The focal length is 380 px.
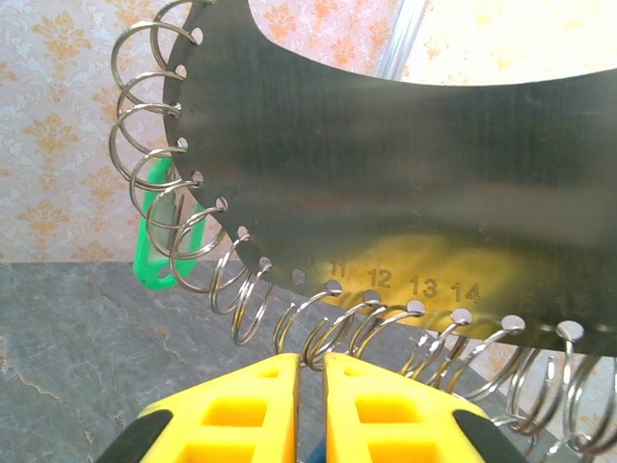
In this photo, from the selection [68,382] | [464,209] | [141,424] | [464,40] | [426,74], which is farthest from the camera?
[426,74]

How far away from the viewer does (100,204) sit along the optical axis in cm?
57.8

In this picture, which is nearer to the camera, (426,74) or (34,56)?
(34,56)

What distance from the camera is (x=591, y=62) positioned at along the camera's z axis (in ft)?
1.681

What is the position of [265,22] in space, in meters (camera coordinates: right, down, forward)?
(-0.075, -0.328, 0.597)

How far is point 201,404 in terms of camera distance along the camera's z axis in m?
0.067

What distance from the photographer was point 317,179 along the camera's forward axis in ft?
0.388

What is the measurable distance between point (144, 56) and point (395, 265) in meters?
0.548

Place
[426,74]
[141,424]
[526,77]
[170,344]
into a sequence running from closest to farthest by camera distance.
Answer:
[141,424] < [170,344] < [526,77] < [426,74]

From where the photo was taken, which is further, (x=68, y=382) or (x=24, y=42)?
(x=24, y=42)

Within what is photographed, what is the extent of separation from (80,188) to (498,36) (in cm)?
69.9

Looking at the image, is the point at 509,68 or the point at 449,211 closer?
the point at 449,211

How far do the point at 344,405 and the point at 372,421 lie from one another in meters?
0.011

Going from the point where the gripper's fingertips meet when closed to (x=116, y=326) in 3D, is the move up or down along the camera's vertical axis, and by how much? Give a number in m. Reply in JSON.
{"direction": "down", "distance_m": 0.080}

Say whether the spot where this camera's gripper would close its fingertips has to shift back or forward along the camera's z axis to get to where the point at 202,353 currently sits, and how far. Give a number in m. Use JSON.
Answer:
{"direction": "forward", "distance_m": 0.348}

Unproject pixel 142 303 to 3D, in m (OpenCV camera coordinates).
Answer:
(-0.223, 0.098, 0.492)

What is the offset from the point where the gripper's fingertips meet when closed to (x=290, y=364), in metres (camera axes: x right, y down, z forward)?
(-0.005, -0.006, -0.011)

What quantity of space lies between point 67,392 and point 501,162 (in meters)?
0.402

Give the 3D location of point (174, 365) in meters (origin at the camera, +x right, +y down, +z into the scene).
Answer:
(-0.151, 0.150, 0.411)

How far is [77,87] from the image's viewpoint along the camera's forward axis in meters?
0.497

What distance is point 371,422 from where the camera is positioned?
72 millimetres

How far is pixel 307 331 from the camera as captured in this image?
550 millimetres

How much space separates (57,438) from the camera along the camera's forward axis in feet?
0.989

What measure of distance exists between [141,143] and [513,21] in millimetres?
614

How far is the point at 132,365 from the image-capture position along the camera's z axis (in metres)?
0.393

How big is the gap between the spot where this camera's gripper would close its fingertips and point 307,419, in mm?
349

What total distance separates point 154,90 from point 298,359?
566 mm
